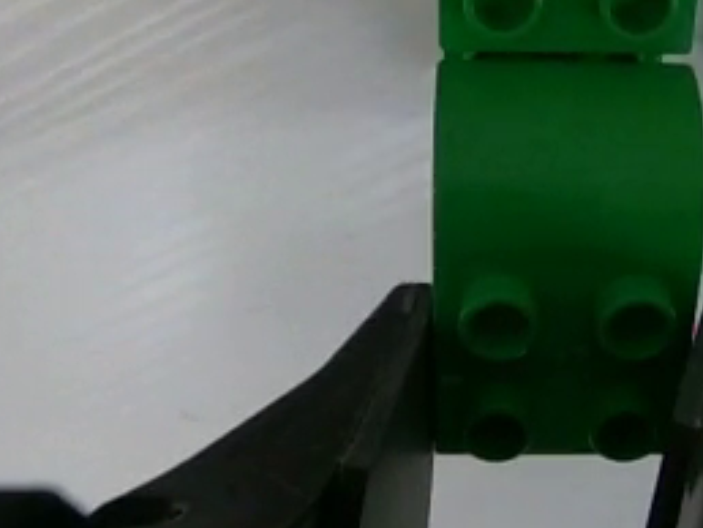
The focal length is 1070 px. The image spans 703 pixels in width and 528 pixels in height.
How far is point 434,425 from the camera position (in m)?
0.137

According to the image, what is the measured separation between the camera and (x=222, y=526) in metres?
0.075

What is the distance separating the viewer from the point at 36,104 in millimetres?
206

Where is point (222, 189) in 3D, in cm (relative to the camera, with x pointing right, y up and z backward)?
(-2.5, 1.5, -21.6)

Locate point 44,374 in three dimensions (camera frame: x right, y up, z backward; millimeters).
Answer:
(-62, -22, -237)

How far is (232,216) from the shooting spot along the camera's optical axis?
0.717 ft

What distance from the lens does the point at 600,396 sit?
5.24 inches

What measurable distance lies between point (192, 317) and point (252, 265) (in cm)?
1.8

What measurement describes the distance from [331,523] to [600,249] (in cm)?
5.5

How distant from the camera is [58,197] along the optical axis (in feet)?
0.708

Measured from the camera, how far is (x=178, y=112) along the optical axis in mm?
208

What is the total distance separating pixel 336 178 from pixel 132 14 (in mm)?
49

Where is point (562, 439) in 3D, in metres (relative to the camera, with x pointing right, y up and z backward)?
(0.027, -0.023, -0.137)

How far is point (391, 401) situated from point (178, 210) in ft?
0.395

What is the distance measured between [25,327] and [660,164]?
15.2cm

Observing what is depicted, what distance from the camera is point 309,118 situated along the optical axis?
0.208m

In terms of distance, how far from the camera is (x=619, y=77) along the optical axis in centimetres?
12.6
